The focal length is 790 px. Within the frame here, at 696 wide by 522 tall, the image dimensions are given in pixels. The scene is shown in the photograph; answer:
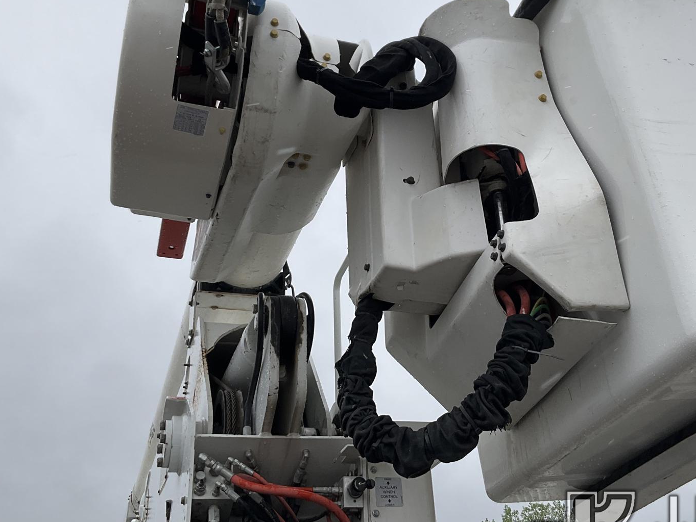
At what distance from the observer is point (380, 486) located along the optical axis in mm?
2872

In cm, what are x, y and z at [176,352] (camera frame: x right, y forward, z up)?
(-91, 434, -49)

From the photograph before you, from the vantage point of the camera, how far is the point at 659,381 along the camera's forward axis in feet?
6.33

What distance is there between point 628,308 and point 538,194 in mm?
407

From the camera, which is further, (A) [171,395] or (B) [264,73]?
(A) [171,395]

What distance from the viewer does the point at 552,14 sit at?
259 cm

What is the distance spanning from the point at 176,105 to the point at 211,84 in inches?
5.2

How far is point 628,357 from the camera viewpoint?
6.68ft

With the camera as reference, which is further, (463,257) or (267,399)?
(267,399)

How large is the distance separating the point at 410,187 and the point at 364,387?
674 millimetres

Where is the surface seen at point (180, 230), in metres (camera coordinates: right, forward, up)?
(-0.83, 3.99, 0.15)

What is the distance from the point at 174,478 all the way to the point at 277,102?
153 centimetres

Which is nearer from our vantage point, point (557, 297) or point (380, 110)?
point (557, 297)

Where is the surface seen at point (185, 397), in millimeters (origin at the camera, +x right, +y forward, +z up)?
(-690, 3469, -581)

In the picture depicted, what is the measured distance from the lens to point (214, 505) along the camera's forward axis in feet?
8.91

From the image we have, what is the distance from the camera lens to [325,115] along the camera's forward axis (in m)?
2.79

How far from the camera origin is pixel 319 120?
2.80 m

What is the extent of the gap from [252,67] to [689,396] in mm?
1691

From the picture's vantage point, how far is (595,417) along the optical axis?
2199 mm

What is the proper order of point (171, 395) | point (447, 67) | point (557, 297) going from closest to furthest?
point (557, 297) < point (447, 67) < point (171, 395)

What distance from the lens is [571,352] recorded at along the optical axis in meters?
2.21

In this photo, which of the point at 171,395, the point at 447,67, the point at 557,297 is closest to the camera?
the point at 557,297

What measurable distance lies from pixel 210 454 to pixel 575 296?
1407 mm
